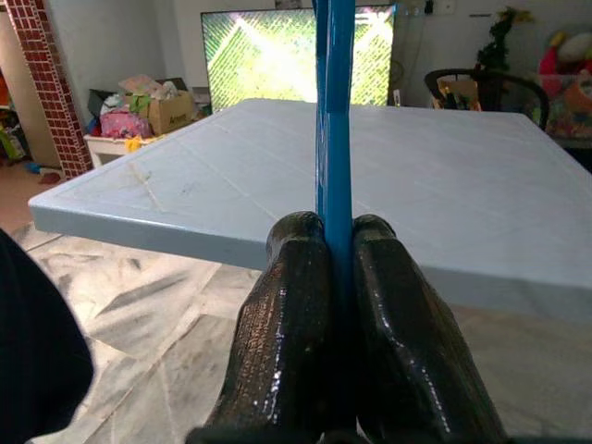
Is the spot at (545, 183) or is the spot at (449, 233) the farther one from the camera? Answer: spot at (545, 183)
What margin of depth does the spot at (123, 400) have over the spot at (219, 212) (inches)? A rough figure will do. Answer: 22
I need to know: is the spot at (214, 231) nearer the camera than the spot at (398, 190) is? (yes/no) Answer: Yes.
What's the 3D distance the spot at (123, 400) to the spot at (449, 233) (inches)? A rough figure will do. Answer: 40
